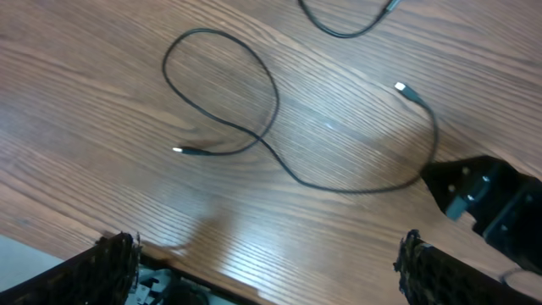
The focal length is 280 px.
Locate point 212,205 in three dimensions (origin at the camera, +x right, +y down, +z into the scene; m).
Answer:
(-0.085, 0.075, 0.395)

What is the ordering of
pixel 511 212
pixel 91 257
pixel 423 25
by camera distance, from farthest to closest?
1. pixel 423 25
2. pixel 511 212
3. pixel 91 257

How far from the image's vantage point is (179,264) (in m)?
0.41

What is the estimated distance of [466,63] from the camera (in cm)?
37.0

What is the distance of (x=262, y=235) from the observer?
404mm

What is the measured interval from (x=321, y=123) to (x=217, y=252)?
24.2 cm

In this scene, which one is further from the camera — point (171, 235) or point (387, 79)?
point (171, 235)

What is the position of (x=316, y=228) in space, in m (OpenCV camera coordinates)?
(0.065, 0.110, 0.403)

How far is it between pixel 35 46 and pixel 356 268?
541mm

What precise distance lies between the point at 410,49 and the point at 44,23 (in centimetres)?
48.1

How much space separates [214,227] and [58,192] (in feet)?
0.75

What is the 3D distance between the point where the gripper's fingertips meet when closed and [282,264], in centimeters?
34.4

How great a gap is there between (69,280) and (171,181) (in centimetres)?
33.6

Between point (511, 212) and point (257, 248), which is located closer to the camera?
point (511, 212)

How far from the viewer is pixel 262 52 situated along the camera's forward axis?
1.191 ft

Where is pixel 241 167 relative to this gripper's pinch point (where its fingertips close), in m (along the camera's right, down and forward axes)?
(-0.041, -0.014, 0.292)

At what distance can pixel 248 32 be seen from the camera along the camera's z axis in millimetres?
359

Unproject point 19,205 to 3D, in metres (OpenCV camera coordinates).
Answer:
(-0.362, 0.075, 0.390)

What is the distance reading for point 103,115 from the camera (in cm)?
37.2

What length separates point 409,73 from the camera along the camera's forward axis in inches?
14.60

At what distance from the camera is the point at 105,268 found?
0.259ft

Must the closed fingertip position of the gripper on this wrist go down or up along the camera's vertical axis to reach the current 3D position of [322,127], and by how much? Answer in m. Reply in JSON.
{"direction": "up", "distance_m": 0.069}

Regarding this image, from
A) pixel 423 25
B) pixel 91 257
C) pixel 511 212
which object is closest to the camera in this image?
pixel 91 257

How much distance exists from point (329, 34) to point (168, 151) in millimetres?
268

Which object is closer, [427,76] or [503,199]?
[503,199]

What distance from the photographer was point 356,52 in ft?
1.20

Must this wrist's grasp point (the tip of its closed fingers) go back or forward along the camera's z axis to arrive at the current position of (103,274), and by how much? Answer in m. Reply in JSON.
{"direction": "back", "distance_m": 0.017}
